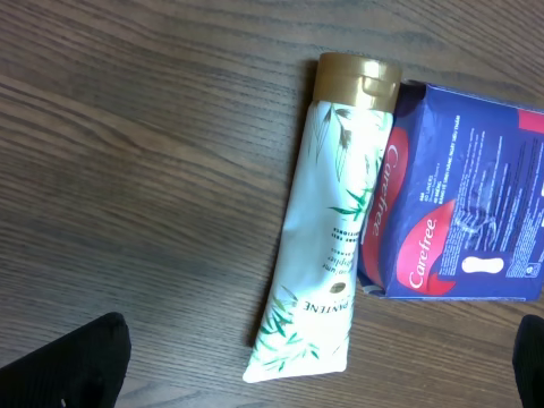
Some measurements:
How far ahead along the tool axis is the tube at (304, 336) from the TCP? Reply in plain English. For the fingertips to be even with the tube at (304, 336), the arm must advance 98 mm.
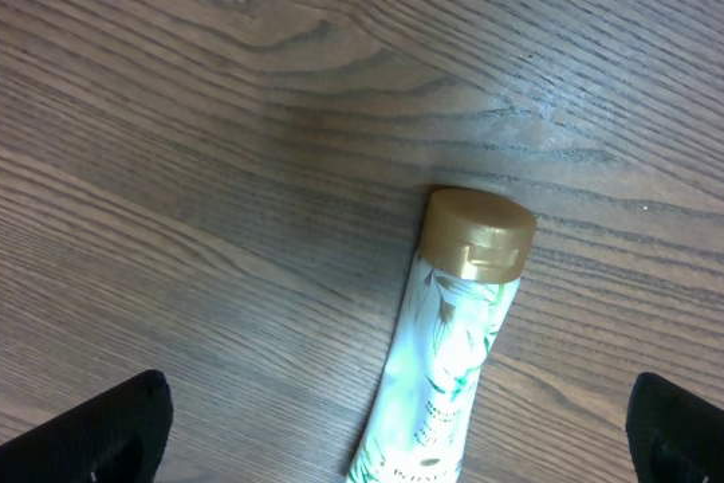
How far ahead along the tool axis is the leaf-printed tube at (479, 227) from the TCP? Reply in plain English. For the fingertips to be even with the leaf-printed tube at (479, 227), the arm must advance 86 mm.
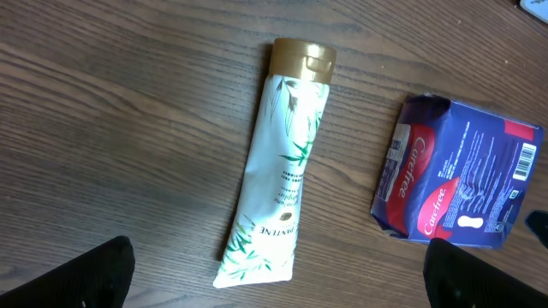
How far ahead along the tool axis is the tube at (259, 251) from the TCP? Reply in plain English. For the fingertips to be even with the tube at (259, 251), the arm must advance 98 mm.
